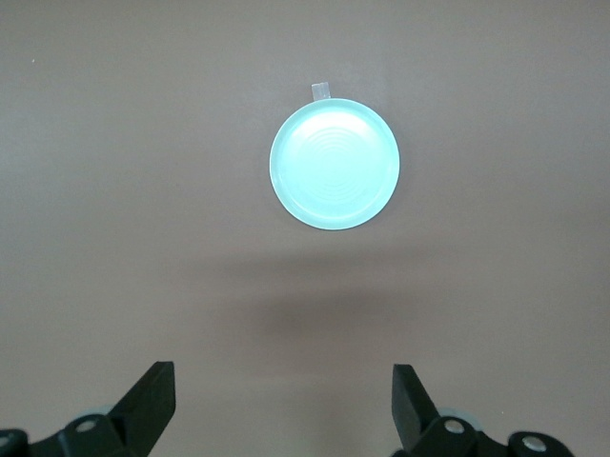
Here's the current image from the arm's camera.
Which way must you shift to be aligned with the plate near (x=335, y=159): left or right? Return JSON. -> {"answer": "right"}
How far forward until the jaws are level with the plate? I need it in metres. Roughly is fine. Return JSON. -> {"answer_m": 0.38}
